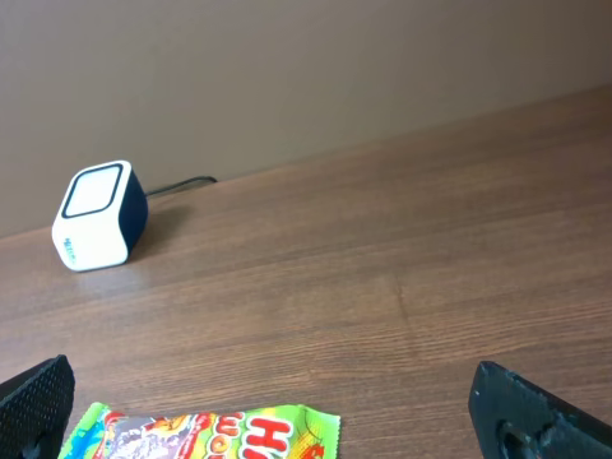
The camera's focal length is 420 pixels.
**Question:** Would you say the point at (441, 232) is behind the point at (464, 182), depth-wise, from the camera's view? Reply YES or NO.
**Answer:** NO

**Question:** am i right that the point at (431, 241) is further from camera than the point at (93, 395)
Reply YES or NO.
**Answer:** YES

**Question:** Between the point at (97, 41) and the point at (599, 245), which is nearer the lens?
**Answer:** the point at (599, 245)

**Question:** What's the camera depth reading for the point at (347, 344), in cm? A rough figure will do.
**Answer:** approx. 31 centimeters

